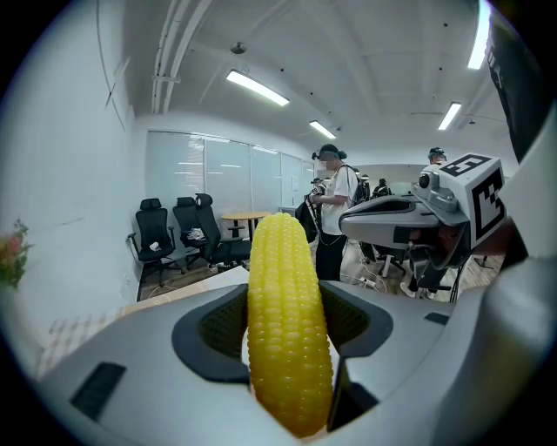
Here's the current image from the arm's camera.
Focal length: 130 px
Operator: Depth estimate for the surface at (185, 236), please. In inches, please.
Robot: Somewhere near 76.3 inches.
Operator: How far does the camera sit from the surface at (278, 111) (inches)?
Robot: 112.8 inches.
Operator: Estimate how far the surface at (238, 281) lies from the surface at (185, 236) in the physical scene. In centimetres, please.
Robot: Somewhere around 201.5 centimetres.
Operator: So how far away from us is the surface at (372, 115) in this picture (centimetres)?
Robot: 272.6 centimetres.
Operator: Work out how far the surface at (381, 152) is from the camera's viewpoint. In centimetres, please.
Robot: 337.6 centimetres.
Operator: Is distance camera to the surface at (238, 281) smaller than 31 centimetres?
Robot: No.
